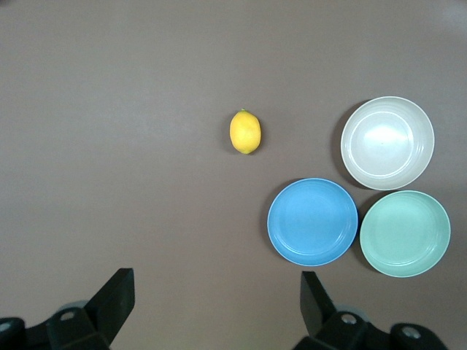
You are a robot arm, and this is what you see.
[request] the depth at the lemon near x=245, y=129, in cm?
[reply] 56
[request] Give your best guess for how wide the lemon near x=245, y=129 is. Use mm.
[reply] 62
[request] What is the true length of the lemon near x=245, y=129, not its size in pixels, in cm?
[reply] 9
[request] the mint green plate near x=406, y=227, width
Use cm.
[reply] 20
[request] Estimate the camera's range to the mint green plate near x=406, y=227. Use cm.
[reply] 63
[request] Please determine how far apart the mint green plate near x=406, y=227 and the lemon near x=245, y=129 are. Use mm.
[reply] 425
